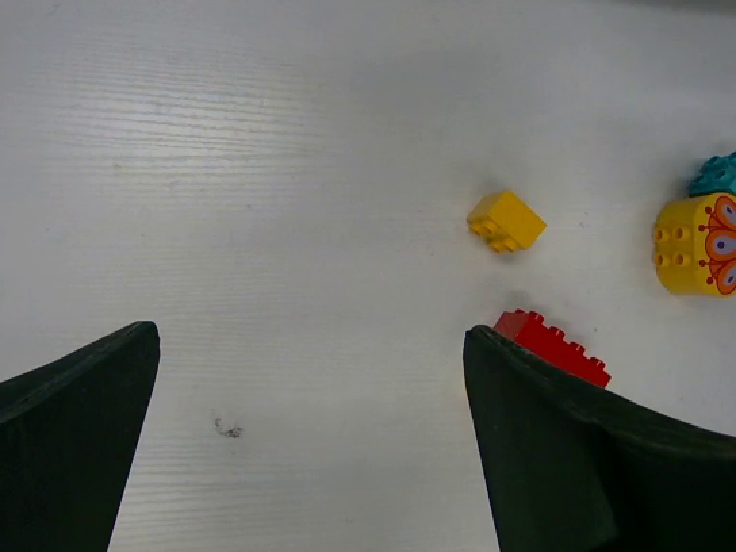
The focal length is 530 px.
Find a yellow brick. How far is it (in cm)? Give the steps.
Pixel: (501, 218)
Edge pixels: (481, 200), (529, 245)
Apparent size = √((529 - 481)² + (245 - 200)²) = 66 px
Physical size ≈ 3.8 cm
Distance from the camera = focal length · physical size / apparent size = 530 · 3.8 / 66 = 30.5 cm
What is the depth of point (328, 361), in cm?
31.1
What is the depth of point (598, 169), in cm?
33.5
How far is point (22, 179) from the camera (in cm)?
28.8
